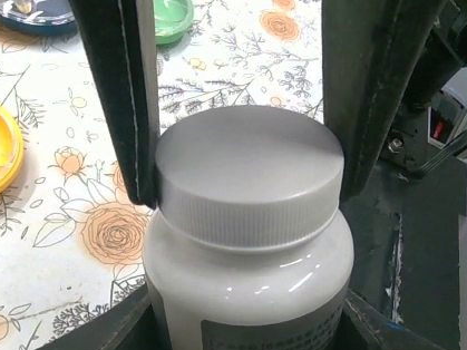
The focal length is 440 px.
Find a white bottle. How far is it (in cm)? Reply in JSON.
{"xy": [247, 253], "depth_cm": 8.5}
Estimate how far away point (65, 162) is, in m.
0.260
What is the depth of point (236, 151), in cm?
8.8
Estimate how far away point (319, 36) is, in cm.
41.1
